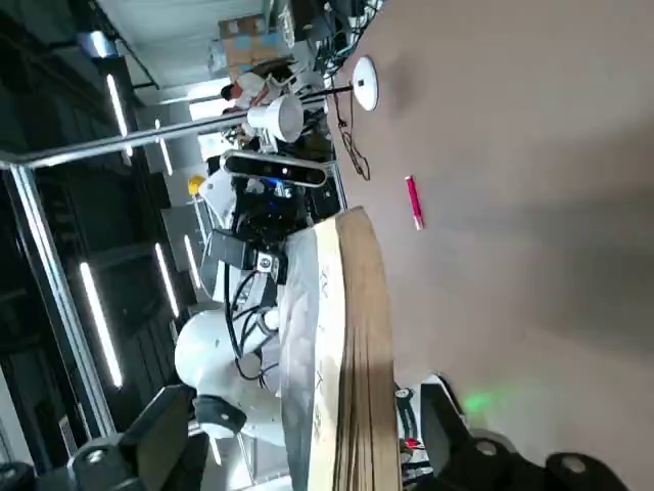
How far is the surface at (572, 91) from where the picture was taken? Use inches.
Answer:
It's about 17.7 inches away.
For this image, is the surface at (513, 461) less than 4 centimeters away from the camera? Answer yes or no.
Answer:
no
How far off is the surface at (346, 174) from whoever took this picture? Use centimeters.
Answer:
The camera is 154.7 centimeters from the surface at (346, 174).
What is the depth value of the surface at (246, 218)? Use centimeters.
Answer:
The depth is 46.2 centimeters.
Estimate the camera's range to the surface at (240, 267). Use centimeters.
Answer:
40.5 centimeters, roughly.
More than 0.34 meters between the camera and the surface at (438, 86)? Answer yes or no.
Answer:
yes
